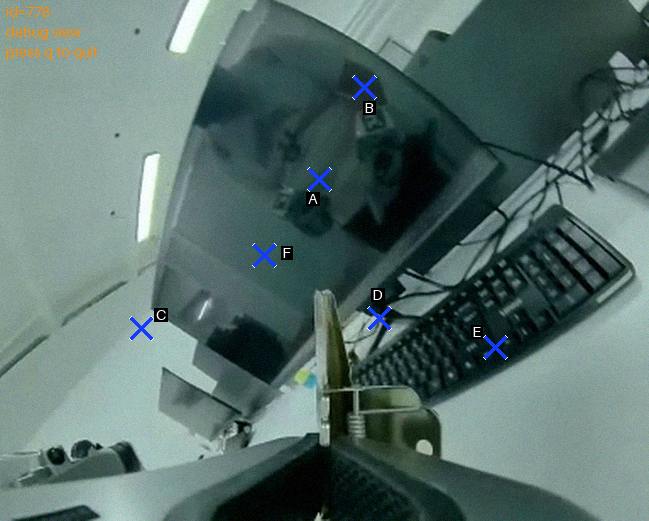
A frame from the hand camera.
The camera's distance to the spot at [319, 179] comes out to 32.5 centimeters.
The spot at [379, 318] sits 54.0 centimeters from the camera.
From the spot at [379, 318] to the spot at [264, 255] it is 29.2 centimeters.
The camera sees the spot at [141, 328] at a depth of 318.9 centimeters.
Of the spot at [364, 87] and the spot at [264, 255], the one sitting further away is the spot at [264, 255].
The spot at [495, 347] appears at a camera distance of 22.6 centimeters.
